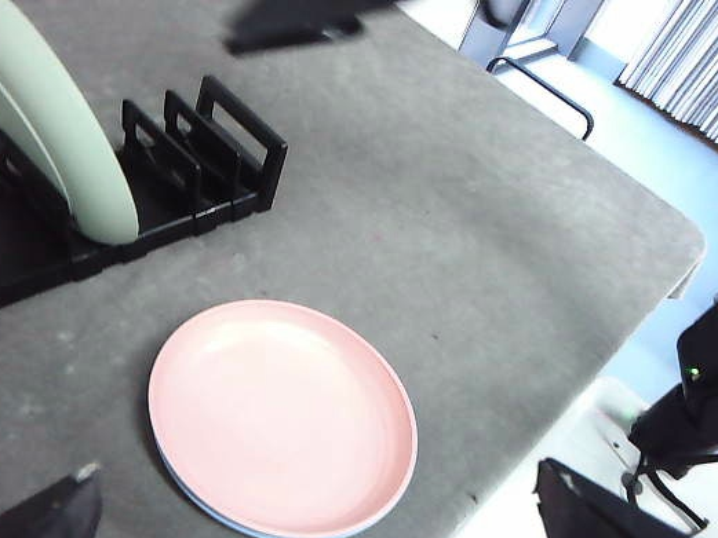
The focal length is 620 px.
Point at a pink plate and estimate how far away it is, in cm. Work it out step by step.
Position in the image: (283, 420)
Opposite edges: (150, 422), (415, 422)
Apparent span = 415 − 150 = 265 px
True span ≈ 19.9 cm
Distance from the camera = focal length × true span ÷ apparent span = 620 × 19.9 ÷ 265 = 46.6 cm
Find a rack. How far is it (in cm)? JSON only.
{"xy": [76, 220], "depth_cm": 46.9}
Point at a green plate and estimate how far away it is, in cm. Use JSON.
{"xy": [48, 124], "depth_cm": 37.9}
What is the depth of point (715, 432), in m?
0.514
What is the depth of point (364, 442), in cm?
48.4
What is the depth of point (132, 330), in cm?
50.1
